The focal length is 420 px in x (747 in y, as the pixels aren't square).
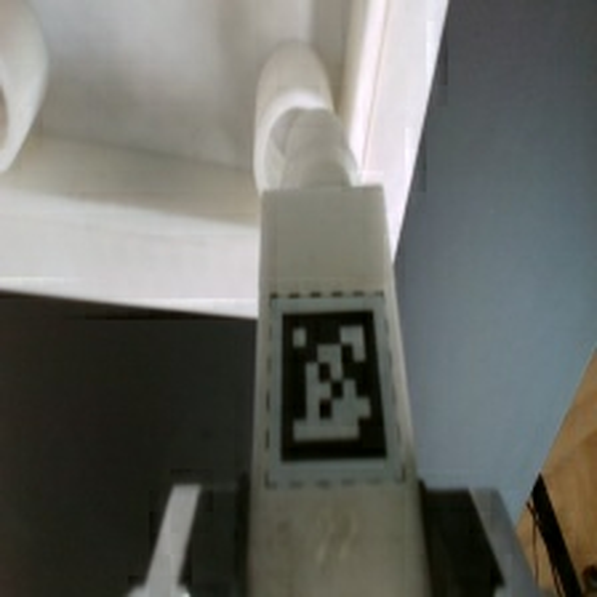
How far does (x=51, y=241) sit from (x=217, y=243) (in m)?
0.064

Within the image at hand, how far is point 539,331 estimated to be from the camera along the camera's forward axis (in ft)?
0.800

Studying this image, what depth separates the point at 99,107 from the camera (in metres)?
0.175

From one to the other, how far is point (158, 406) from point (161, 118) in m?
0.100

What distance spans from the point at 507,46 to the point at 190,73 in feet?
0.443

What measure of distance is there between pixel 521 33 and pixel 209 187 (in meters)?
0.138

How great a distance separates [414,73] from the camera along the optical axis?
153 mm

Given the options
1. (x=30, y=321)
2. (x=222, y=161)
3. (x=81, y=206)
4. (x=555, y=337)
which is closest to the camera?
(x=81, y=206)

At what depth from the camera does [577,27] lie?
0.181 m

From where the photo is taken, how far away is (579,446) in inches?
49.97

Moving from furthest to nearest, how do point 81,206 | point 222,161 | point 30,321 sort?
point 30,321 > point 222,161 > point 81,206

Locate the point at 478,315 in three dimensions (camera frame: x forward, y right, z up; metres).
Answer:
(0.236, 0.098, -0.007)

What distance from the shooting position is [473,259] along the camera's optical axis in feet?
0.728

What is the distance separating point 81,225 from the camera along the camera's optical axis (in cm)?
16.5

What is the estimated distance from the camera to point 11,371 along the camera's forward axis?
0.220 meters

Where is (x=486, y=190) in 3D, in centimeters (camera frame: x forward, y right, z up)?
(20.8, 9.0, 2.9)

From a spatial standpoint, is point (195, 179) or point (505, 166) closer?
point (195, 179)

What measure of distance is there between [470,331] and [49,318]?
0.733 feet

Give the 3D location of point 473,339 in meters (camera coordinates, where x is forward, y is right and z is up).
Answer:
(0.242, 0.098, -0.015)

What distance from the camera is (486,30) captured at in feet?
0.587

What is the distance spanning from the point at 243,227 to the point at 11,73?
3.37 inches

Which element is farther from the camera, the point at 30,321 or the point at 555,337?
the point at 555,337

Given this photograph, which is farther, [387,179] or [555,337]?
[555,337]
